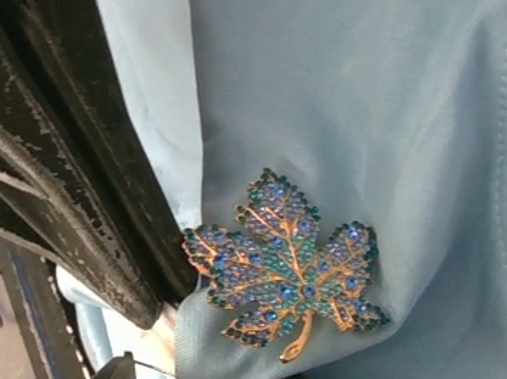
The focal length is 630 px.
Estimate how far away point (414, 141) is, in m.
0.123
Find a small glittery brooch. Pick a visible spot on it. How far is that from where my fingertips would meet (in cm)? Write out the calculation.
Where the fingertips would meet: at (198, 367), depth ≈ 14.6 cm
Small glittery brooch: at (270, 270), depth ≈ 12.6 cm
Ahead = object depth - fingertip depth = 12.6 - 14.6 = -2.0 cm
Right of the fingertips ≈ 1.5 cm
Down from the fingertips ≈ -2.4 cm
Total distance = √(ahead² + right² + down²) = √((-2.0)² + 1.5² + (-2.4)²) = 3.5 cm
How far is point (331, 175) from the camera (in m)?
0.136
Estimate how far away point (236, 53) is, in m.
0.149
